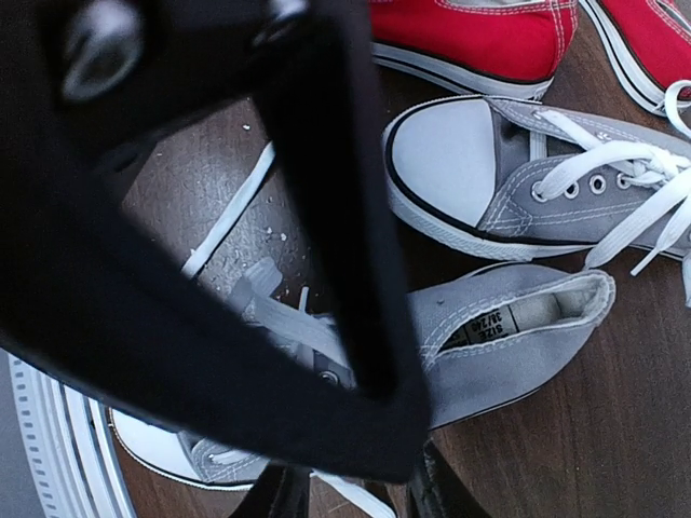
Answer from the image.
If the robot collected items in top-down order as shown in the photo, which of the grey sneaker at column 502, row 178 or the red shoe at column 498, row 48 would be collected later? Answer: the grey sneaker
From the wrist camera's view, which side of the red shoe at column 498, row 48 faces away from the gripper: right or left? Answer: right
If this image were a map with north pointing down, which of the red shoe at column 498, row 48 or the grey sneaker at column 502, row 178 would lie further north? Answer: the grey sneaker
Which vertical rule-of-thirds line is the red shoe at column 498, row 48 nearer to: left or right? Answer: right
